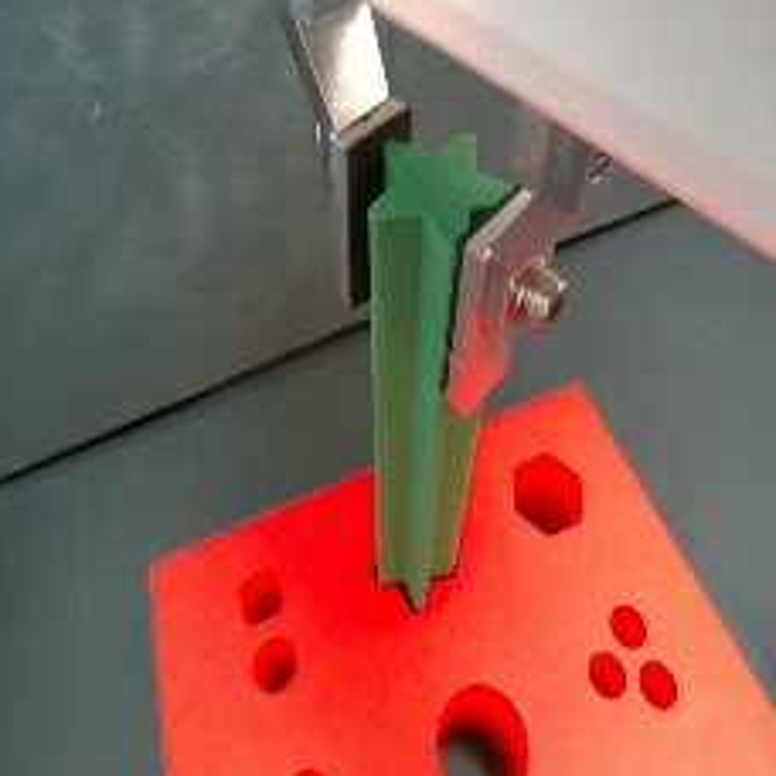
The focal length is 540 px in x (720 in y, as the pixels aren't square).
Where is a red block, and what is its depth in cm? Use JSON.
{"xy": [587, 726], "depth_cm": 21.0}
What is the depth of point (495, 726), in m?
0.233
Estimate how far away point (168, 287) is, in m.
0.340
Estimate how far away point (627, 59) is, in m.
0.067
